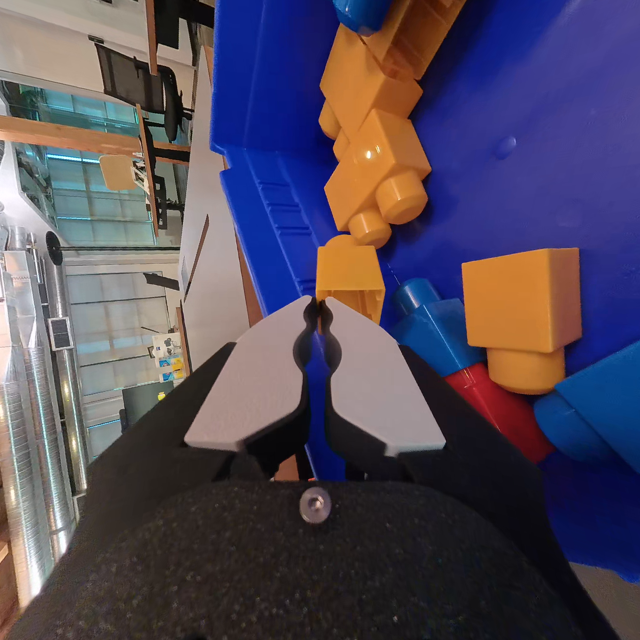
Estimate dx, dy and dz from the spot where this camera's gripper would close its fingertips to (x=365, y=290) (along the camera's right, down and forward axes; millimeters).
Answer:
(22, -4, -20)

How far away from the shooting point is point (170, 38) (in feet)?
4.272

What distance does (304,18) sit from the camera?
162 millimetres

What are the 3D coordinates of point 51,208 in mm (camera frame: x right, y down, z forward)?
(-4883, -2024, 4890)

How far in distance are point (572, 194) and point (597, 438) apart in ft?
0.308

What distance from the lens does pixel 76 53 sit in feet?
11.280

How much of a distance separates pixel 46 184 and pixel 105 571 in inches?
285.26

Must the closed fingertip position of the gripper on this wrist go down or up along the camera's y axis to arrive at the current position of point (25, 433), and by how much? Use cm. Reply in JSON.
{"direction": "down", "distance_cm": 165.3}

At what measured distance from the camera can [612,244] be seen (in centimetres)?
10.2

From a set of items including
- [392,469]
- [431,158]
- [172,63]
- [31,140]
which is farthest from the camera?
[172,63]

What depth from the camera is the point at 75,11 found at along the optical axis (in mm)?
3043

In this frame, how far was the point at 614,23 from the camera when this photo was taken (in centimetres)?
9.4

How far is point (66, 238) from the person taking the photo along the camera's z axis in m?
4.981

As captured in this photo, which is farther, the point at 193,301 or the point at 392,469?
the point at 193,301

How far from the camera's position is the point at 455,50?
0.462 feet

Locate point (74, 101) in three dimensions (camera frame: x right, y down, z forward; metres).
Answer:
(-3.910, -3.479, 4.282)

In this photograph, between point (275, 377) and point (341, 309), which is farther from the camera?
point (341, 309)

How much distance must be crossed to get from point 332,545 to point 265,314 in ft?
0.389

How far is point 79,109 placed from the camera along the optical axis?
14.150 feet

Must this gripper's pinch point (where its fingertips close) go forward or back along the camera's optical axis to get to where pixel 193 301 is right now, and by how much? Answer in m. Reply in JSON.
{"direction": "forward", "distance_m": 0.740}

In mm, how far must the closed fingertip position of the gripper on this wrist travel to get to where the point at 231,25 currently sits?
171

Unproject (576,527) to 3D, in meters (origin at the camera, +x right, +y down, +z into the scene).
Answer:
(0.084, 0.068, 0.088)

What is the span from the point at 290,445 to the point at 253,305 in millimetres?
276

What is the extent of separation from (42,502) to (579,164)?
6.262 meters

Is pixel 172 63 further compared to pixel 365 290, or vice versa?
pixel 172 63

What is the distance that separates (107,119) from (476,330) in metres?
6.517

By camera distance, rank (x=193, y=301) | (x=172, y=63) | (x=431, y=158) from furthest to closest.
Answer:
(x=172, y=63) → (x=193, y=301) → (x=431, y=158)
